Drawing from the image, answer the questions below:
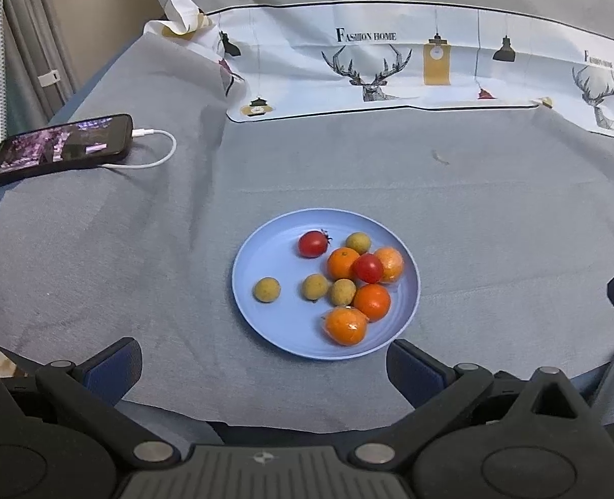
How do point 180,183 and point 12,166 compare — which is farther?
point 180,183

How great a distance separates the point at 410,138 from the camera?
0.607 metres

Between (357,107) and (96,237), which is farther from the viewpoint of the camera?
(357,107)

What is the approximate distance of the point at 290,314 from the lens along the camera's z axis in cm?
37.9

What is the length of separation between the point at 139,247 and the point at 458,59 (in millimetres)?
730

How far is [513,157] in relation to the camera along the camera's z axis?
1.889 feet

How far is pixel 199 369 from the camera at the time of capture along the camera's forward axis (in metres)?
0.297

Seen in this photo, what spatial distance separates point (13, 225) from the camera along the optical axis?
0.788ft

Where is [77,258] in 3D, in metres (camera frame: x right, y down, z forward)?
(-0.175, 0.007, 0.251)

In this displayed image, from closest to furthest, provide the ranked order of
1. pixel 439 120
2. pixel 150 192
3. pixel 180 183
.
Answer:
pixel 150 192, pixel 180 183, pixel 439 120

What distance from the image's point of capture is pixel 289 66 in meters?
0.690

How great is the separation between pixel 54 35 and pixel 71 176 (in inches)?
32.00

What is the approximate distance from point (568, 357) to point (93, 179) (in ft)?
1.729

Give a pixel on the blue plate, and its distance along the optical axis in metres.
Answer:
(257, 318), 0.368 metres

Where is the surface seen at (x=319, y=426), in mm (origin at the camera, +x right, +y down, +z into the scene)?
(14, 157, 311)

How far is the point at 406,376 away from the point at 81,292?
231 millimetres

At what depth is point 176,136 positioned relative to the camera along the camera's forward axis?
417 mm

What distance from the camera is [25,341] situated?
0.648ft
